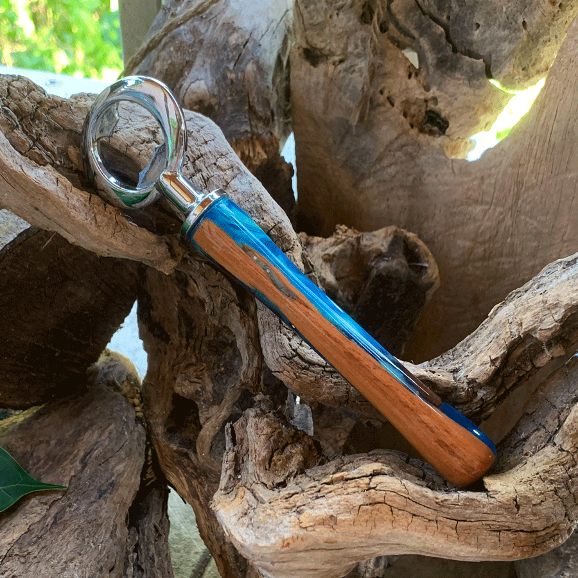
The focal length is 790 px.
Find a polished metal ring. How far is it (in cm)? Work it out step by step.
Position in the image: (162, 153)
Opposite edges: (124, 206), (144, 76)
Span in the image = √((144 − 124)² + (206 − 76)²) = 132 px
Real span ≈ 4.3 cm
Depth = focal length × real span ÷ span in the image = 790 × 4.3 ÷ 132 = 25.7 cm
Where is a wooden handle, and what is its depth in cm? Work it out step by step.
Position in the image: (343, 343)
Opposite edges: (204, 212), (484, 472)
Span in the image = √((484 − 204)² + (472 − 212)²) = 382 px
Real span ≈ 12.1 cm
Depth = focal length × real span ÷ span in the image = 790 × 12.1 ÷ 382 = 25.0 cm
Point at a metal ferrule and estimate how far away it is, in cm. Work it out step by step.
Position in the image: (186, 198)
Opposite edges: (160, 176), (203, 211)
Span in the image = √((203 − 160)² + (211 − 176)²) = 55 px
Real span ≈ 1.8 cm
Depth = focal length × real span ÷ span in the image = 790 × 1.8 ÷ 55 = 25.9 cm
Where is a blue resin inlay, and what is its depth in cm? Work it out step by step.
Position in the image: (313, 294)
Opposite edges: (208, 209), (493, 451)
Span in the image = √((493 − 208)² + (451 − 209)²) = 374 px
Real span ≈ 12.1 cm
Depth = focal length × real span ÷ span in the image = 790 × 12.1 ÷ 374 = 25.6 cm
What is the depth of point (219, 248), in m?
0.257
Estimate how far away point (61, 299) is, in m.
0.319
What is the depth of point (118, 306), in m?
0.340
